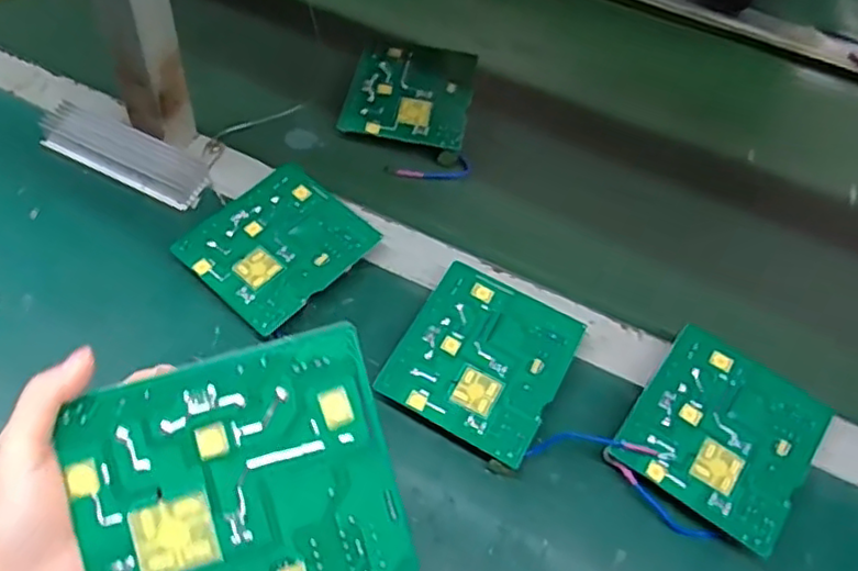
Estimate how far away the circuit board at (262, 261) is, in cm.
56.9
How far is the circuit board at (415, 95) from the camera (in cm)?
67.5
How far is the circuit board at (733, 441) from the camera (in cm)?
49.4
